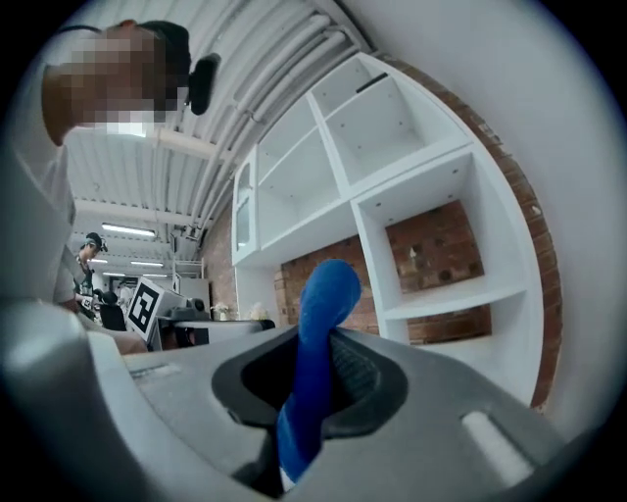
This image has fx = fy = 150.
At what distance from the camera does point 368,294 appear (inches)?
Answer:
Roughly 23.0 in.
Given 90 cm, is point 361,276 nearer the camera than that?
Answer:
Yes.
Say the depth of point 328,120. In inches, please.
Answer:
Roughly 15.6 in.
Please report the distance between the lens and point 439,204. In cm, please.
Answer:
Roughly 35.3 cm.
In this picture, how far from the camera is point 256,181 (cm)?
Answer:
Roughly 65.5 cm.
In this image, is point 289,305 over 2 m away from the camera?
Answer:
No.
